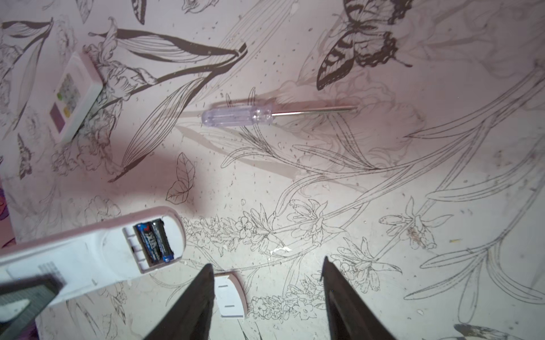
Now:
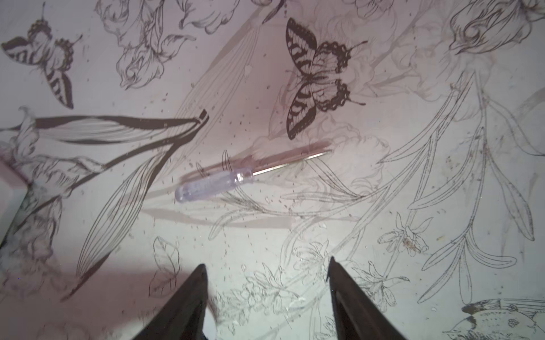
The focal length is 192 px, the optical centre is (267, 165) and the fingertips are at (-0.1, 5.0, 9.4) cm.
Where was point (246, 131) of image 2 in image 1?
[277, 73]
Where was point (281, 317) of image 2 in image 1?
[264, 258]
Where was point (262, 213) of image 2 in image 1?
[272, 157]
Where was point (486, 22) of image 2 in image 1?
out of view
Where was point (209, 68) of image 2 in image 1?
[259, 2]
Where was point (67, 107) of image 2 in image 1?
[140, 23]
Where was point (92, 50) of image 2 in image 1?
out of view
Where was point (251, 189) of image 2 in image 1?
[267, 131]
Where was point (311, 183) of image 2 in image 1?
[326, 139]
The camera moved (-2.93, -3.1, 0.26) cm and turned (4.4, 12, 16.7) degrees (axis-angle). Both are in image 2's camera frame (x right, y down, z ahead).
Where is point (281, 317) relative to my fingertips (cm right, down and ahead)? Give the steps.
Match in image 1: (264, 258)
Lens distortion: small, but non-square pixels can throw off triangulation
Estimated depth ≈ 19.0 cm
Right of the camera ≈ 1.4 cm
Down from the camera ≈ 14.1 cm
Offset = (right, down, depth) − fingertips = (1.4, 14.1, 19.0) − (-0.1, 5.0, 9.4) = (1.5, 9.1, 9.6) cm
Would closing now pinch that exact spot? no
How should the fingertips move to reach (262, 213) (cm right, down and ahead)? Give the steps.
Match in image 1: (272, 157)
Lens distortion: small, but non-square pixels can throw off triangulation
Estimated depth ≈ 18.0 cm
Right of the camera ≈ -0.5 cm
Down from the camera ≈ 4.2 cm
Offset = (right, down, depth) − fingertips = (-0.5, 4.2, 18.0) − (-0.1, 5.0, 9.4) = (-0.4, -0.8, 8.6) cm
Would closing now pinch that exact spot? no
